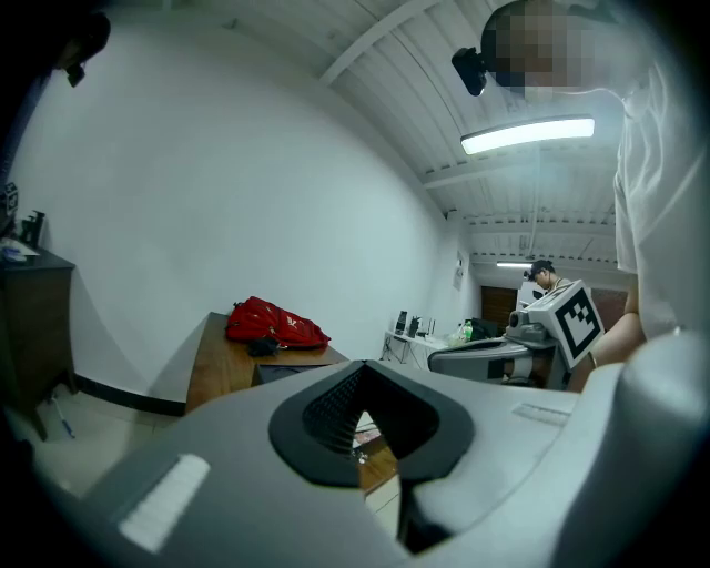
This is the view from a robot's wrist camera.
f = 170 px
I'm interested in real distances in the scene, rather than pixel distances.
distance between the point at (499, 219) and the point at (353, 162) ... 280.3 cm
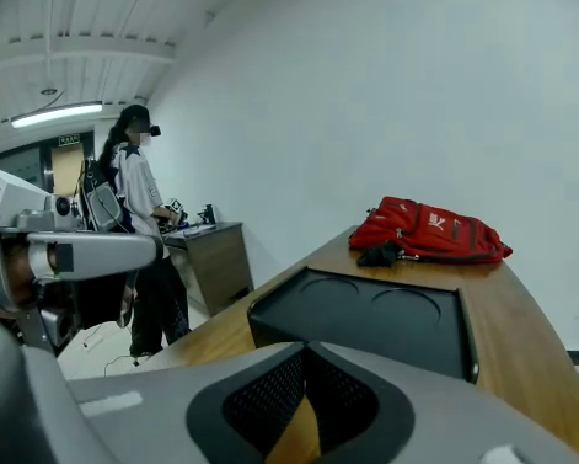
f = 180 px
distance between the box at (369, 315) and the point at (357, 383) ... 14.2 cm
